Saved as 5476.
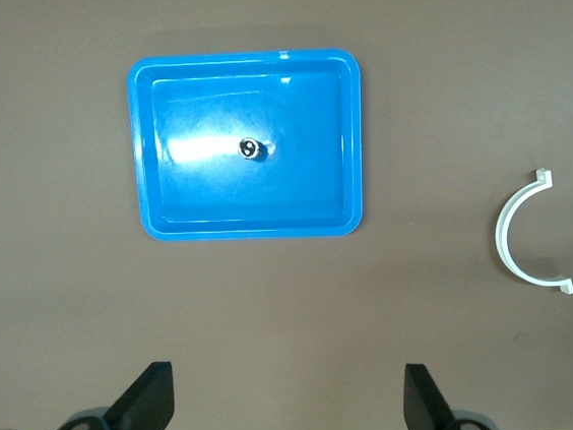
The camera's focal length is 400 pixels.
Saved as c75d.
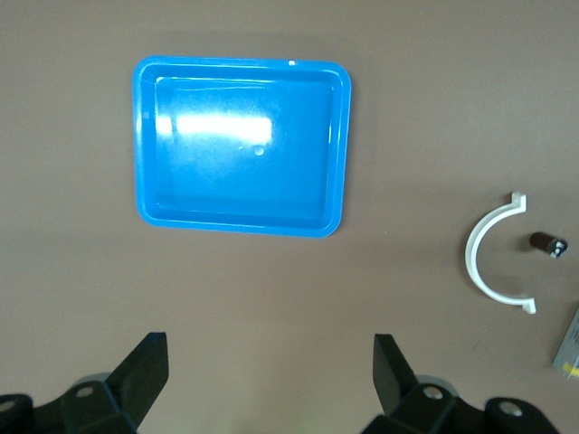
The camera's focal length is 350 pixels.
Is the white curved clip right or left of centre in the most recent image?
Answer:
Right
